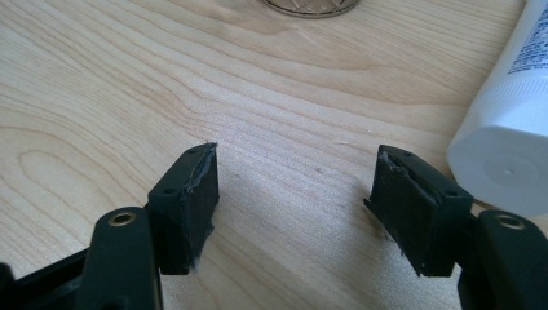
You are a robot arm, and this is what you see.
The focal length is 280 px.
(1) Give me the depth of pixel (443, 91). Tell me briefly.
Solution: About 0.134 m from the camera.
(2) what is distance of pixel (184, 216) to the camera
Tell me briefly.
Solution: 0.066 m from the camera.
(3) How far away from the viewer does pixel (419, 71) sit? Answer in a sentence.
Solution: The depth is 0.140 m.
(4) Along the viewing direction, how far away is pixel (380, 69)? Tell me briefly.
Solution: Depth: 0.141 m.
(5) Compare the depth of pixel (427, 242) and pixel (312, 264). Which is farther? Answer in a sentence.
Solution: The more distant is pixel (312, 264).
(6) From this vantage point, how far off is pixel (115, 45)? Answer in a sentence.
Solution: Pixel (115, 45) sits about 0.148 m away.
